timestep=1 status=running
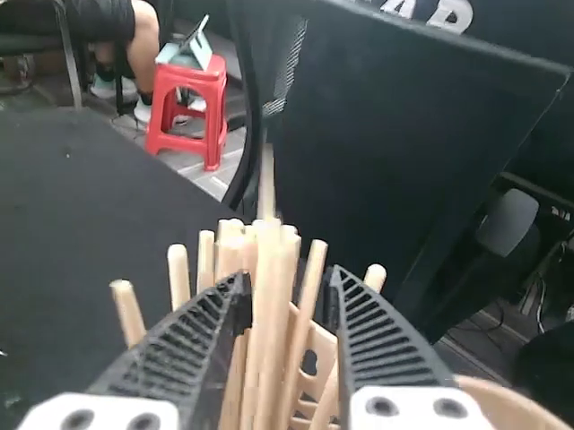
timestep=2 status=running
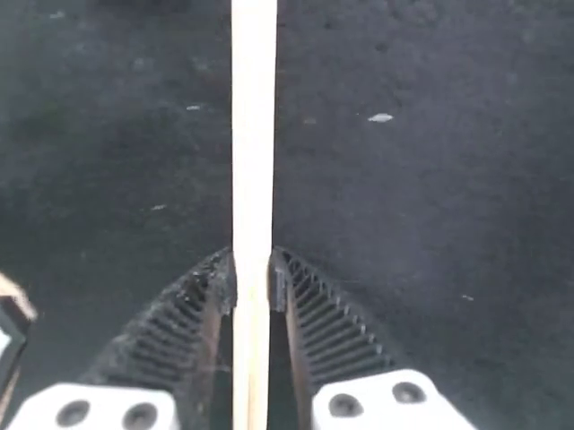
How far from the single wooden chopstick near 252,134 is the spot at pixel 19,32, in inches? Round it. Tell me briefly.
3 inches or so.
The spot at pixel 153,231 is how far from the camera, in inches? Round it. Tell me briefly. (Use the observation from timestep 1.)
16 inches, roughly.
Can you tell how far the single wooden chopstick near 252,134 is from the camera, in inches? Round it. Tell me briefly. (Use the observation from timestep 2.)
Depth: 5 inches.
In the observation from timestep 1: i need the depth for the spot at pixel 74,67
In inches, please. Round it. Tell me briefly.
Roughly 60 inches.
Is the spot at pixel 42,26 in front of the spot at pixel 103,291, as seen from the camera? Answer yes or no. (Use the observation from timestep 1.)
No
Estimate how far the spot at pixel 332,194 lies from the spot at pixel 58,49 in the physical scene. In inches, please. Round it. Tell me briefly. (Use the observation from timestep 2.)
It's about 3 inches.
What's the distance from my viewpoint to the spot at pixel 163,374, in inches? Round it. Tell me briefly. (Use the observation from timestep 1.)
Roughly 3 inches from the viewpoint.
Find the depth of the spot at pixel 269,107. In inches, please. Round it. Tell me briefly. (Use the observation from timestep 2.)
Its depth is about 5 inches.
